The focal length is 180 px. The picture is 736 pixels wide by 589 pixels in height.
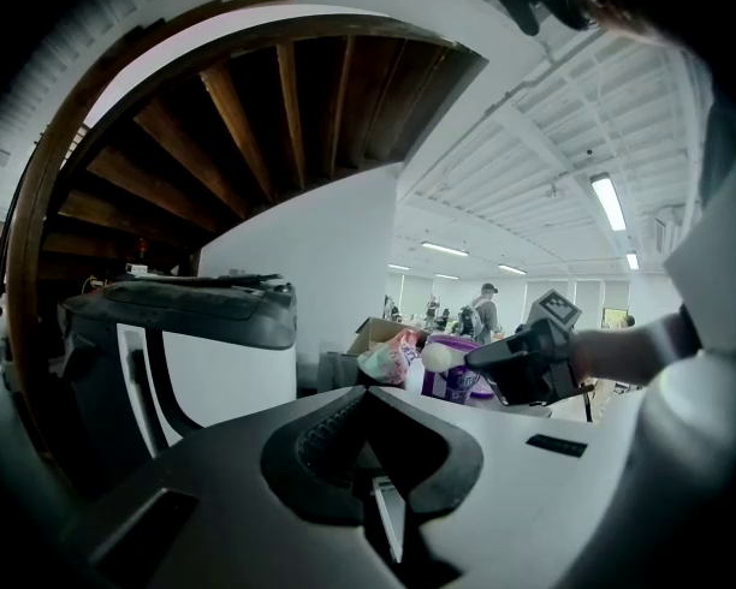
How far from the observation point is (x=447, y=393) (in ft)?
1.34

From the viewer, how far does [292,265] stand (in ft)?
4.86

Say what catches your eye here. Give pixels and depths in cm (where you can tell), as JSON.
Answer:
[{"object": "white beamed ceiling", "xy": [522, 132]}, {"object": "white wall", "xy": [331, 257], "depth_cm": 157.1}, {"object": "wooden staircase", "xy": [283, 120]}]

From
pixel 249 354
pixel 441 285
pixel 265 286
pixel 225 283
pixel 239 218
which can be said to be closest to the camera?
pixel 249 354

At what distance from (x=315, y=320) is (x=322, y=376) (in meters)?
0.54

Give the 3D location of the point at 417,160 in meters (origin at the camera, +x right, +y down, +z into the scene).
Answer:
(0.464, -1.236, 1.428)

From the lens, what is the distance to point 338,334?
165.5cm

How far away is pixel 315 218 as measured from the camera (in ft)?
4.91

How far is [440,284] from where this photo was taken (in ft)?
17.30

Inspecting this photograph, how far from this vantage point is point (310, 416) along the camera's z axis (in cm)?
6.7

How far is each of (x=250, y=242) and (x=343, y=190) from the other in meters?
0.95

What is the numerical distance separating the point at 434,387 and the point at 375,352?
0.20 meters

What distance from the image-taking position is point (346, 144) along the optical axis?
119.2 cm

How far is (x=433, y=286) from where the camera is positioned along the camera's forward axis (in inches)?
207.96

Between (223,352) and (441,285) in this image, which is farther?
(441,285)

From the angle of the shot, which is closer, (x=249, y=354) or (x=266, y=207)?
(x=249, y=354)

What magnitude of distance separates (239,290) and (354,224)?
1352 millimetres

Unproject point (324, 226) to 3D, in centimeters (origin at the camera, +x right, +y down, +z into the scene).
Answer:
(-38.6, -60.3, 152.5)
